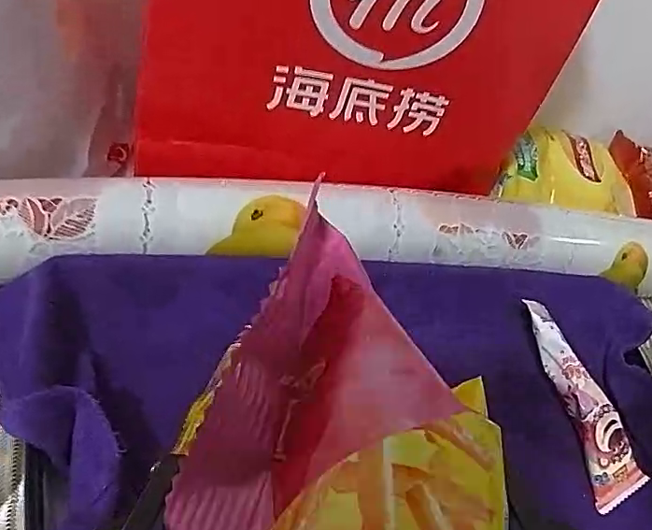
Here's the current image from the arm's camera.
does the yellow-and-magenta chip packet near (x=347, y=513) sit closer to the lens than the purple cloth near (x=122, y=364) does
yes
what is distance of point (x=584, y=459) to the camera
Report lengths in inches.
11.1
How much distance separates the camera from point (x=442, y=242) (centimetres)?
30.3
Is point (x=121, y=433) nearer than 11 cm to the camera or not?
no
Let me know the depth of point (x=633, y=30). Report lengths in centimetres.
42.9
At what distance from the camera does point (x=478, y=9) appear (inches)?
10.3
